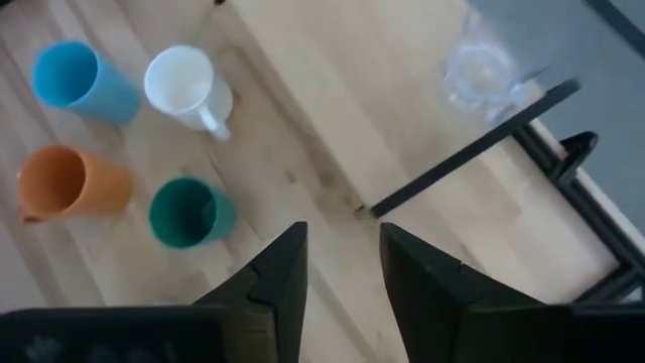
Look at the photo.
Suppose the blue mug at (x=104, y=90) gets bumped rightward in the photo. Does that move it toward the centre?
yes
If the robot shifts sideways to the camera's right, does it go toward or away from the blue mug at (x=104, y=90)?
away from
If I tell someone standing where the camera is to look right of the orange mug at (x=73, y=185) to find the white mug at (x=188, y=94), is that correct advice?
yes
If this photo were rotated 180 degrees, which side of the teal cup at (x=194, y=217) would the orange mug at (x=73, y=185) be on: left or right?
right
